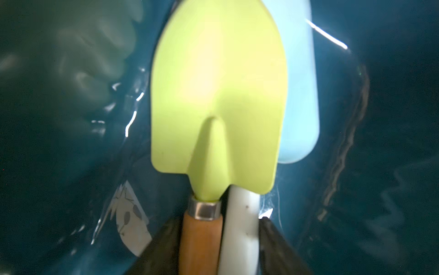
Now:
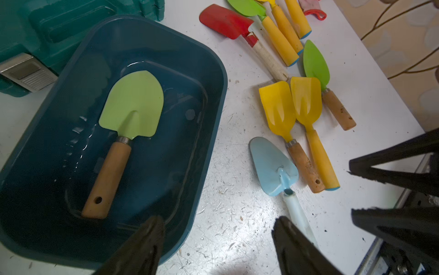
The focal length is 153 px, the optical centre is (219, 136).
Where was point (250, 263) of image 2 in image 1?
out of view
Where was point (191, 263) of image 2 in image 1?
out of view
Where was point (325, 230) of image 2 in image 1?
out of view
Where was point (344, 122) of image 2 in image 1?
out of view
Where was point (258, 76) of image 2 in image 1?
out of view
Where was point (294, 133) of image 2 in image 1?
out of view
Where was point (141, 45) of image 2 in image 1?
out of view
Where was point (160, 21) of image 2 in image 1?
out of view
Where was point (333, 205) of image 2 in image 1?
out of view
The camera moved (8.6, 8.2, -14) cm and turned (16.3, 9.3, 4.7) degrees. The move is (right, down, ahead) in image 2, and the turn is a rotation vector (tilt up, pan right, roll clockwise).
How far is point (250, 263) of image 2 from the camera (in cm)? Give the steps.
In image 1: out of view, so can't triangulate
Depth by eye: about 22.2 cm
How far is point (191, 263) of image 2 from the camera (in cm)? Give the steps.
In image 1: out of view, so can't triangulate
Depth by eye: about 20.3 cm
